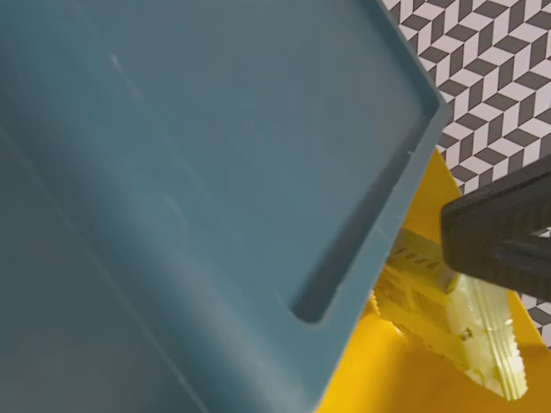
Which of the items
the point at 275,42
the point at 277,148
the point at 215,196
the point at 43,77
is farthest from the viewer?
the point at 275,42

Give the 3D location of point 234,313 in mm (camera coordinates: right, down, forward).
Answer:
(-6, 15, 73)

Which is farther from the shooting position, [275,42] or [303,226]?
[275,42]

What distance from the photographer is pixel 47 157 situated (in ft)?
0.20

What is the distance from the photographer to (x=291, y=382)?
74 mm

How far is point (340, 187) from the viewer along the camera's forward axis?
0.12 metres

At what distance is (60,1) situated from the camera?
0.07 metres

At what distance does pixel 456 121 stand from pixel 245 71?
67.1 cm

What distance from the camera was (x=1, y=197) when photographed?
0.07 m

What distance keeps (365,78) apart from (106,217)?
126 millimetres

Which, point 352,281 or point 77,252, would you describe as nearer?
point 77,252

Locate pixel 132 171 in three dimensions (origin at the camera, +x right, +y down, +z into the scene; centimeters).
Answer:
(-2.0, -0.4, 6.6)

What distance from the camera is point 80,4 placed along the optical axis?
2.98 inches

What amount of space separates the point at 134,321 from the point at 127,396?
1.6 centimetres

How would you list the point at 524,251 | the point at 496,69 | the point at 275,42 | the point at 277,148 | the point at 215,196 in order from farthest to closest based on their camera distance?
the point at 496,69 > the point at 524,251 > the point at 275,42 > the point at 277,148 > the point at 215,196

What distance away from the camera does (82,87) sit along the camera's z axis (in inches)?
2.51

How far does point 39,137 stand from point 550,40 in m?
0.73

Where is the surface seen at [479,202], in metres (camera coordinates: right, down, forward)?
(0.063, -0.001, 0.171)

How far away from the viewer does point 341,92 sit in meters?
0.15

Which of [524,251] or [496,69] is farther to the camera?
[496,69]

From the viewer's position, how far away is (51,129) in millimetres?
62

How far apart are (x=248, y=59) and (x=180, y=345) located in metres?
0.07

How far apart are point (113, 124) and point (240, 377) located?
3.9 cm
